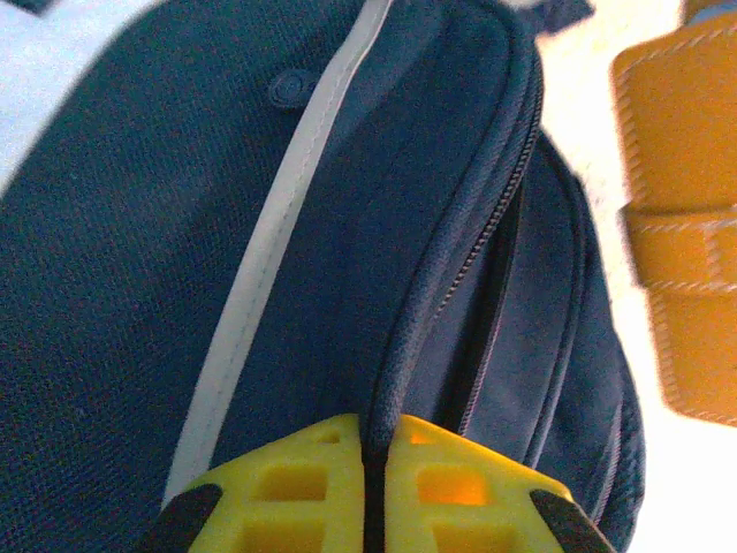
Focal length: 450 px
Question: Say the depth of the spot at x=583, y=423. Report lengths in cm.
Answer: Roughly 17.8cm.

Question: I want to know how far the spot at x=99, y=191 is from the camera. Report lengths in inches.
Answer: Roughly 5.6in.

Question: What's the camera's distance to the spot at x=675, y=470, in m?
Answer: Roughly 0.251m.

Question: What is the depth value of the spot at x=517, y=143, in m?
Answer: Roughly 0.093m.

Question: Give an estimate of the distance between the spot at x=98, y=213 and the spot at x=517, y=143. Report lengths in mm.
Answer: Roughly 124mm.

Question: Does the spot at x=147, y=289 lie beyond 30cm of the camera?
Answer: No.

